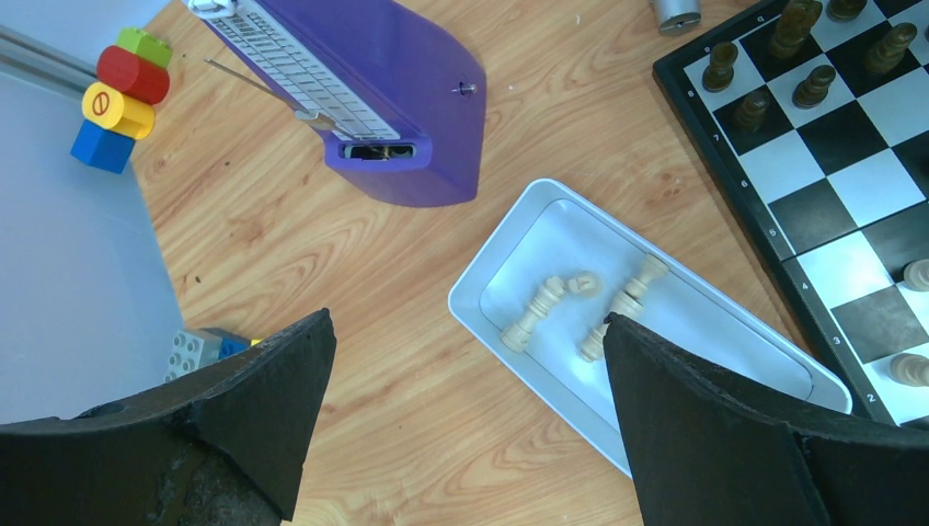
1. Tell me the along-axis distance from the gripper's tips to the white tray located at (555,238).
Around 5.3 inches forward.
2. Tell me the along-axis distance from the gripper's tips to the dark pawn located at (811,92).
Around 5.9 inches forward.
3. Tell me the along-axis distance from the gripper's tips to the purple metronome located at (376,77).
Around 5.7 inches forward.
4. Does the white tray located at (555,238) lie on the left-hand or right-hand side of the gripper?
I'd say right.
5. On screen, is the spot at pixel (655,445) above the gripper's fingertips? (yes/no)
No.
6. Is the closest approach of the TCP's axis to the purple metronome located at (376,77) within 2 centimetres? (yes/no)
No.
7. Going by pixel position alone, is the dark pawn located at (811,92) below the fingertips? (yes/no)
No.
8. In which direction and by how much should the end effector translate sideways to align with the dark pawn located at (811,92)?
I'd say 7.1 inches right.
